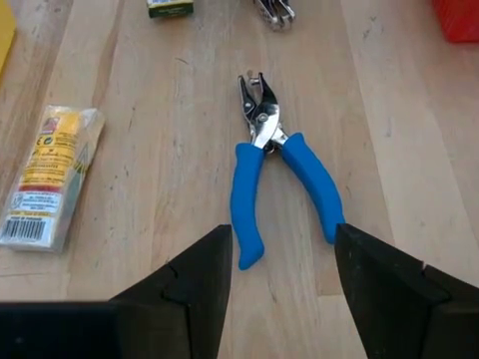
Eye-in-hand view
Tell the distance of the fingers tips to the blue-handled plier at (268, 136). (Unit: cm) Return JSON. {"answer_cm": 10.6}
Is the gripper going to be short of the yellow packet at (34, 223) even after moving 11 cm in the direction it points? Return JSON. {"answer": false}
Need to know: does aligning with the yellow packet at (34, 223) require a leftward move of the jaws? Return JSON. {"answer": true}
